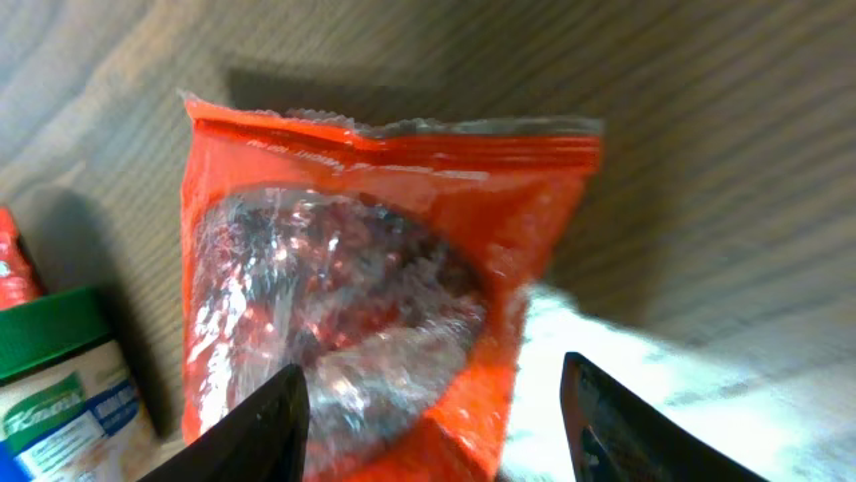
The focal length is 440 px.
### Where is the green-lidded jar at <75, 427> relative to my fingertips, in my own frame?
Left 123 millimetres / down 52 millimetres / forward 38 millimetres.

### Which horizontal and vertical shift centers the end effector on the package at <369, 233>?
Left 14 millimetres / up 27 millimetres.

### Determine how far the end effector tips are from the red snack bag at <24, 288>.
216 millimetres.

### Distance the end effector must still advance to draw even with the package at <369, 233>?
28 millimetres.

